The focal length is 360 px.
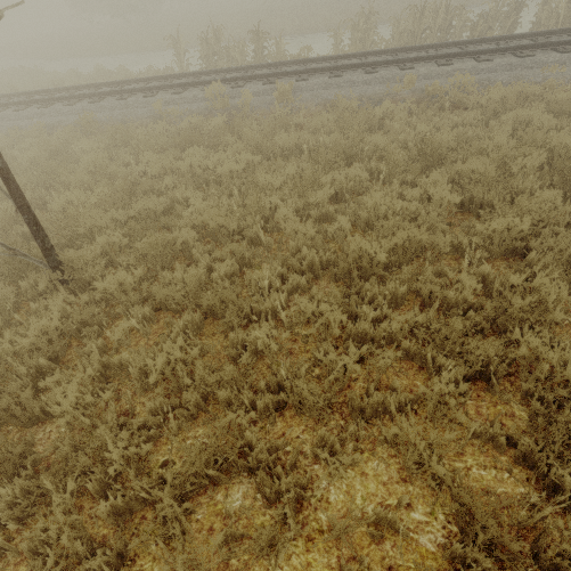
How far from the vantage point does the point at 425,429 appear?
3475 millimetres

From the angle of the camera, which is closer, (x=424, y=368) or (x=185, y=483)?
(x=185, y=483)

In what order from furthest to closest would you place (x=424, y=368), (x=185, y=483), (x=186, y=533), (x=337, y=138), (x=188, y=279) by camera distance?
(x=337, y=138) > (x=188, y=279) > (x=424, y=368) > (x=185, y=483) > (x=186, y=533)

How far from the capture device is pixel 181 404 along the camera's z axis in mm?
3803

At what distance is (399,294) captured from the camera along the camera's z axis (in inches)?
181

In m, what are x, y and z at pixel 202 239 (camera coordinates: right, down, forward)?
(-1.36, -0.71, 5.86)

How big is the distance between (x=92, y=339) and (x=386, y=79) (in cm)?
1060

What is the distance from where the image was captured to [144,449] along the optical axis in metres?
3.09

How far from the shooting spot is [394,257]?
5139 mm

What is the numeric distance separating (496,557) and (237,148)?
28.6 feet

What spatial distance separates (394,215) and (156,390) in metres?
4.42

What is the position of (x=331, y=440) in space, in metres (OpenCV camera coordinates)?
(0.40, 1.39, 3.18)

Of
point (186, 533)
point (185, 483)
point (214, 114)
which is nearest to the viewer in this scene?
point (186, 533)

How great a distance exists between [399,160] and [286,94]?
5.34 meters

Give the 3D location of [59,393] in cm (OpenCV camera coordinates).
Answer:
(-224, 108, 337)

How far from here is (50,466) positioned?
10.8 ft

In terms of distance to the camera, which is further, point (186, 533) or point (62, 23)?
point (62, 23)

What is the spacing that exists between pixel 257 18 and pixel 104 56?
11539 mm

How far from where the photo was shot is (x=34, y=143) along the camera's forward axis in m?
10.6

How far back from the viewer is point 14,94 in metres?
14.2

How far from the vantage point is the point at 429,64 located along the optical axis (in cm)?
1142

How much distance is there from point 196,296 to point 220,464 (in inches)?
90.6

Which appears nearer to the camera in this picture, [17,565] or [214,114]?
[17,565]
